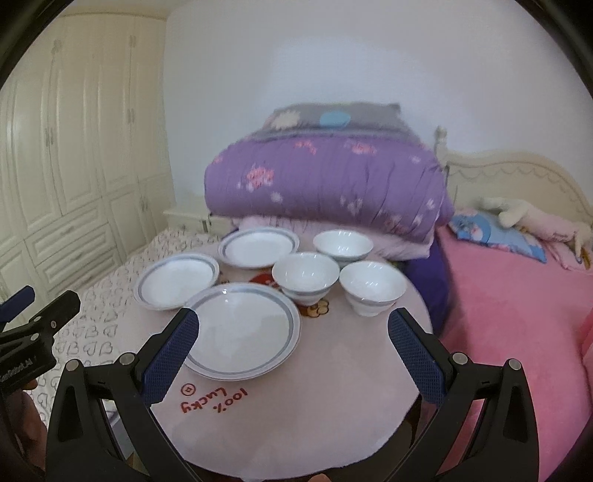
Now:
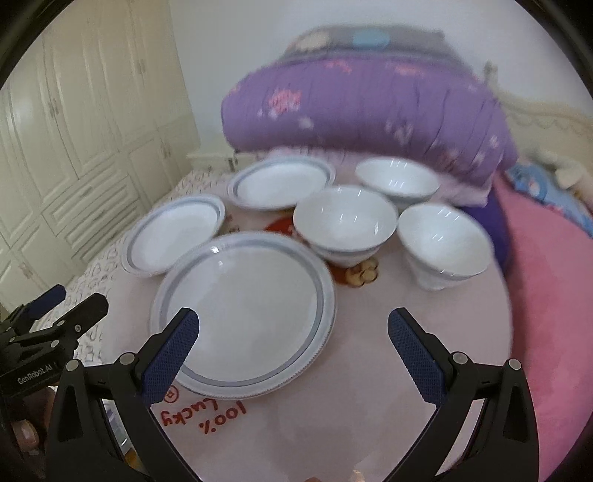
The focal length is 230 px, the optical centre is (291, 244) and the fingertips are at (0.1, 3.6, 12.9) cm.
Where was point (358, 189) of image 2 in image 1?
[314, 254]
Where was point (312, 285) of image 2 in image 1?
[285, 315]
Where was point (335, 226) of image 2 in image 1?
[299, 278]
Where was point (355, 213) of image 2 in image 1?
[312, 270]
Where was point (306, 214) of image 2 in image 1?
[280, 270]
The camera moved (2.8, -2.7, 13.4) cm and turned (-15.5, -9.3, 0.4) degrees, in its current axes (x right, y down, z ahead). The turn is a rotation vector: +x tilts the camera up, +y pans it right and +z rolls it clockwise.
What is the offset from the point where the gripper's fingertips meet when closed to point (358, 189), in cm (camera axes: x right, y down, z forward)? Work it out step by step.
Same point in image 1: (314, 254)
Lens distortion: small
Without the rotation = (314, 254) rotated by (15.5, 9.3, -0.4) degrees = (354, 190)
Shift in x = 354 - 358 = -4 px, too small to triangulate
Depth ≈ 27.9 cm
Right of the camera ≈ 8.6 cm
Down from the camera ≈ -7.0 cm
From the fingertips = (right, down, depth) - fingertips = (8.6, -7.0, 27.9) - (0.1, 3.6, 12.9) = (8.5, -10.6, 15.0) cm
Between the fingers? no
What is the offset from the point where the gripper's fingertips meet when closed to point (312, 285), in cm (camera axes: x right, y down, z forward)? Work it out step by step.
Same point in image 1: (285, 315)
Lens distortion: too large to triangulate
Depth ≈ 22.4 cm
Right of the camera = (x - centre x) · depth / focal length = (312 - 291) · 22.4 / 230 = 2.0 cm
Down from the camera = (y - centre y) · depth / focal length = (285 - 244) · 22.4 / 230 = 4.0 cm
From the fingertips = (right, down, depth) - fingertips = (2.0, 4.0, 22.4) - (0.1, 3.6, 12.9) = (1.9, 0.4, 9.5) cm
Between the fingers? no
